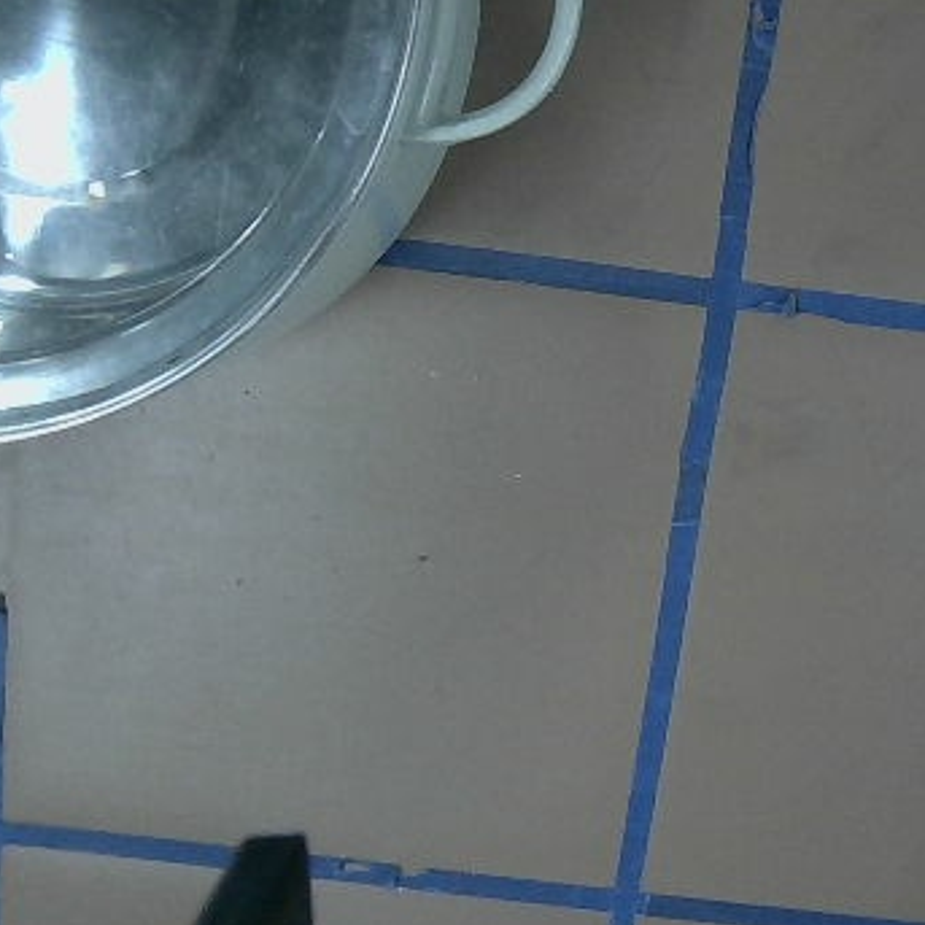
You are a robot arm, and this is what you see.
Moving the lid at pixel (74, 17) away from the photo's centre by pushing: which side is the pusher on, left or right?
right

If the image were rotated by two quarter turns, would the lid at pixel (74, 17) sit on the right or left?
right

